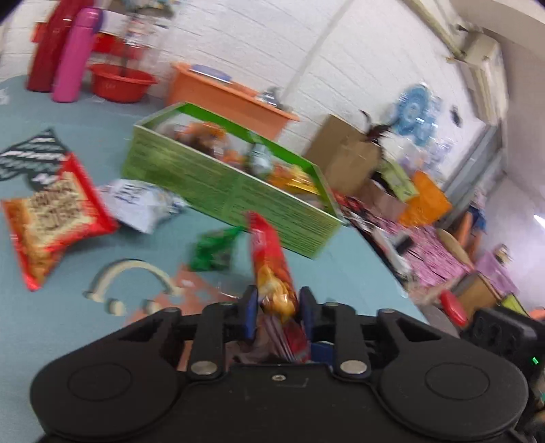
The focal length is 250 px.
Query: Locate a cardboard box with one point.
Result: (344, 150)
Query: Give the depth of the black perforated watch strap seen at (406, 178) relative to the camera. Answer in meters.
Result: I don't see the black perforated watch strap anywhere in the frame.
